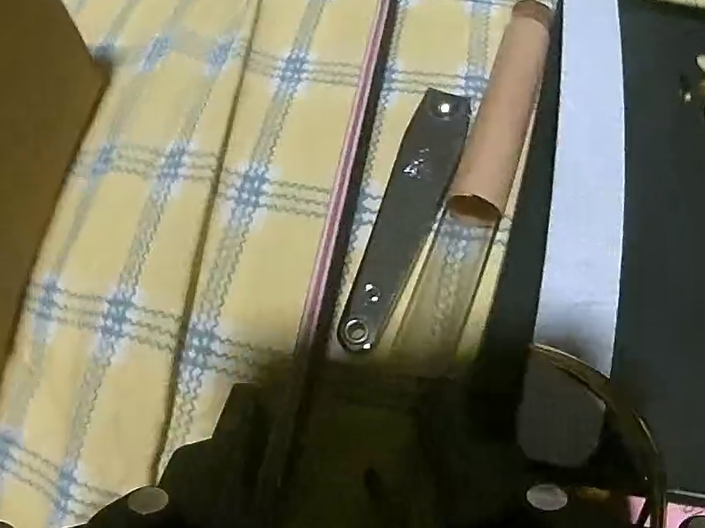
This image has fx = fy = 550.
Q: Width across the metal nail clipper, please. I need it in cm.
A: 1.5 cm
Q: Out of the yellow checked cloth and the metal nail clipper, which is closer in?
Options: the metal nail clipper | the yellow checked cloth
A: the metal nail clipper
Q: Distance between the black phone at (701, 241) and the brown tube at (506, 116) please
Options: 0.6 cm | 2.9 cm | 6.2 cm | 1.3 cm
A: 6.2 cm
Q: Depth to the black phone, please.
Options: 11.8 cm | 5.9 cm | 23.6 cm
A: 11.8 cm
